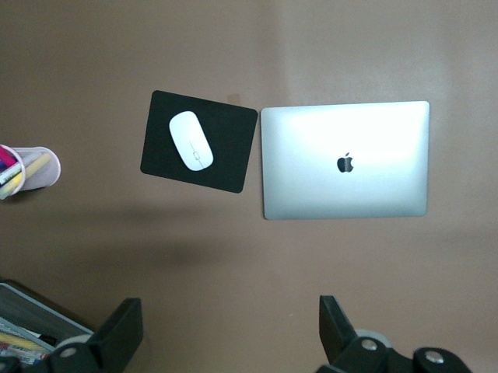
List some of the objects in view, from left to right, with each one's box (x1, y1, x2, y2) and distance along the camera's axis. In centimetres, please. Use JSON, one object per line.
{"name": "white pen holder", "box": [0, 145, 61, 200], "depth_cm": 56.1}
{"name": "yellow marker", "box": [0, 152, 51, 200], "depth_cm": 46.6}
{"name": "pink marker", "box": [0, 146, 17, 167], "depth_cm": 47.5}
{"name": "yellow marker", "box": [0, 333, 48, 352], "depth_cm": 58.9}
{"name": "black mouse pad", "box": [141, 91, 258, 193], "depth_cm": 57.0}
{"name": "white computer mouse", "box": [169, 111, 213, 171], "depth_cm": 55.6}
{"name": "silver laptop", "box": [261, 101, 430, 220], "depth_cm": 55.5}

